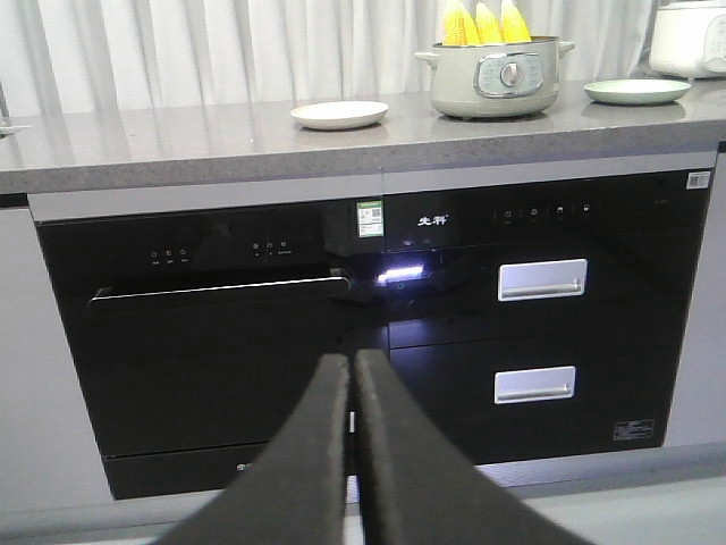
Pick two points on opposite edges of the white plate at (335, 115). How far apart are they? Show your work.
True size ≈ 18.6 cm
Endpoints: (292, 115), (383, 115)
Size in the image = 383 − 292 = 91 px
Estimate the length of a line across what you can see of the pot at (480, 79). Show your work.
True size ≈ 22.9 cm
Endpoints: (431, 83), (557, 74)
Size in the image = √((557 − 431)² + (83 − 74)²) = 126 px
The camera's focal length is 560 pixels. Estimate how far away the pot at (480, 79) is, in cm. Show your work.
Depth = focal length × true size / size in the image = 560 × 22.9 / 126 = 101.8 cm
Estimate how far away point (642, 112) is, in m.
1.032
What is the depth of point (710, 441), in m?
1.243
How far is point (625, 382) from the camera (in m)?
1.163
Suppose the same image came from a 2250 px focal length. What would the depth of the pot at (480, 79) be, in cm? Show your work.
Depth = focal length × true size / size in the image = 2250 × 22.9 / 126 = 408.9 cm
